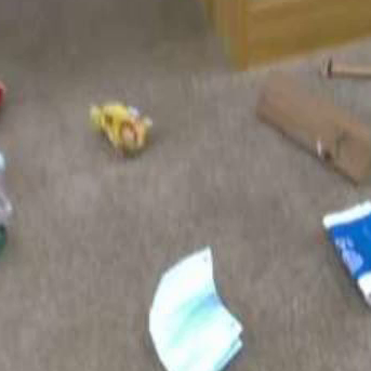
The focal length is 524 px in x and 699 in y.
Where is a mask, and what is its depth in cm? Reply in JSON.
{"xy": [193, 321], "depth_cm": 59.2}
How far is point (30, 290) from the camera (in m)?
0.702
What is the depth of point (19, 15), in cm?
121.7
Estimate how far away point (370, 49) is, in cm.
93.6
